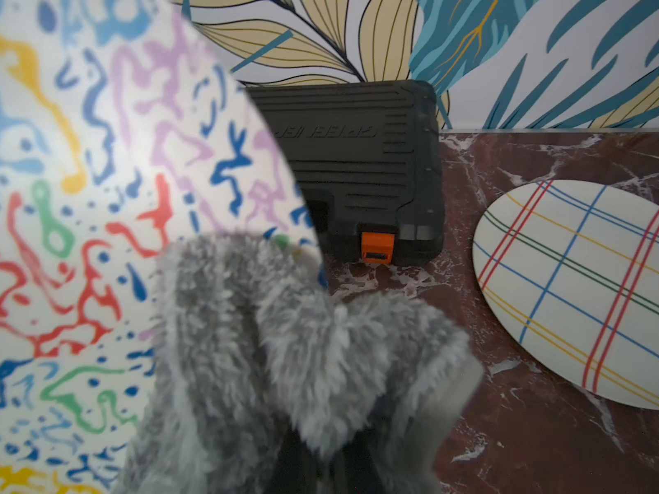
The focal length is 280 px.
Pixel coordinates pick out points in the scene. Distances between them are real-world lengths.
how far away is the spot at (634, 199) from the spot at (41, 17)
54.1 cm
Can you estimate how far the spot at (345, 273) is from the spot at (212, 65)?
31.3 cm
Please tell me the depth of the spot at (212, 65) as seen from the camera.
6.8 cm
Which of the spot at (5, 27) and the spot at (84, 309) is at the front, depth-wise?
the spot at (5, 27)
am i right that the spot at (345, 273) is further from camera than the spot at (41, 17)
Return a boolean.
true
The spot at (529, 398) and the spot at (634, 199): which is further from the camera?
the spot at (634, 199)
